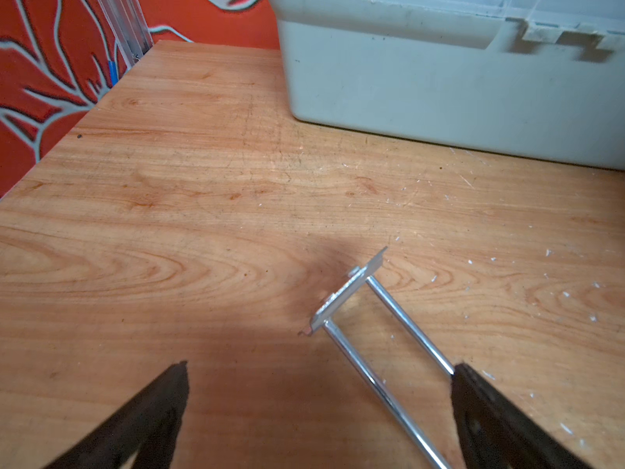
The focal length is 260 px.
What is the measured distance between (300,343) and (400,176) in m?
0.16

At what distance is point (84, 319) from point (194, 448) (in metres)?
0.10

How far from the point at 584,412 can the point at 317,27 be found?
0.28m

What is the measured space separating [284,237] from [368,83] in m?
0.14

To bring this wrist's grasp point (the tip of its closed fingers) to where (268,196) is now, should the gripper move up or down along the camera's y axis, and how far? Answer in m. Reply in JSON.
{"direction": "up", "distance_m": 0.077}

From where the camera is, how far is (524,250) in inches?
7.64

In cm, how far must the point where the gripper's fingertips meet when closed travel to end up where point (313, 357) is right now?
5.6

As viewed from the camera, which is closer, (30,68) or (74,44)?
(30,68)

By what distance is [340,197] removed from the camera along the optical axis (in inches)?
8.49

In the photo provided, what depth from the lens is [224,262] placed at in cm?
18.1

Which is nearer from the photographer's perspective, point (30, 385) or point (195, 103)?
point (30, 385)

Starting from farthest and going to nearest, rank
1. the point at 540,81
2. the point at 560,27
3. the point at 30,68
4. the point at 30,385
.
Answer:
1. the point at 30,68
2. the point at 540,81
3. the point at 560,27
4. the point at 30,385

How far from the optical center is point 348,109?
241 mm

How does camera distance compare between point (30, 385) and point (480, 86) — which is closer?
point (30, 385)

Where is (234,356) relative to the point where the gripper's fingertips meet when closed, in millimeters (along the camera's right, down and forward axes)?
(-45, 16, 53)

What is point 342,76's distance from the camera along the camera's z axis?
0.710 ft

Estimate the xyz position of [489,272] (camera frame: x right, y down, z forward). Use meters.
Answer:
(0.124, 0.025, 0.183)

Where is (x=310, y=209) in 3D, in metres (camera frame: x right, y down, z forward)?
(-0.001, -0.019, 0.208)

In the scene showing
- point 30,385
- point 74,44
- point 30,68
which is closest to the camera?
point 30,385

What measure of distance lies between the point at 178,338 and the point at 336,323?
9.3 cm

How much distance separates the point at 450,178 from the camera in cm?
23.3

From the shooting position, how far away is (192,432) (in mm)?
131

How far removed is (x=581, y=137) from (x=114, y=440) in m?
0.34

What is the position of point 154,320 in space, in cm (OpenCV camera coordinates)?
(-9.4, 4.8, 15.9)

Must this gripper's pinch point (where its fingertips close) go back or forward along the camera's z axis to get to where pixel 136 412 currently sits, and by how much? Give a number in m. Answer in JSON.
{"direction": "back", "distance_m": 0.022}

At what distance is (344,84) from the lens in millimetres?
222

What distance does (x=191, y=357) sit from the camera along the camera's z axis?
149 millimetres
